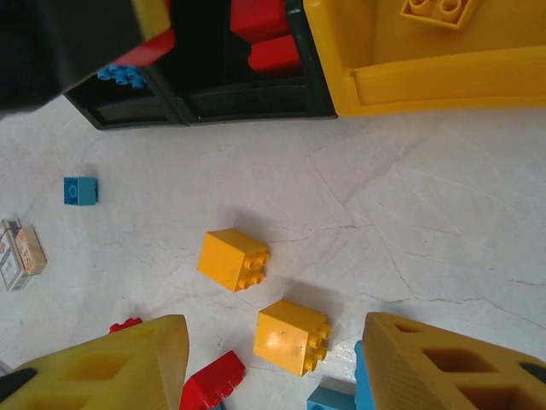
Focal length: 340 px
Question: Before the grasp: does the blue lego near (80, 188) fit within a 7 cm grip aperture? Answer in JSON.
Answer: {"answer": true}

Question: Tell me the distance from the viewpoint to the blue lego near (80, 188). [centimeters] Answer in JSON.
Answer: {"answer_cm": 35.9}

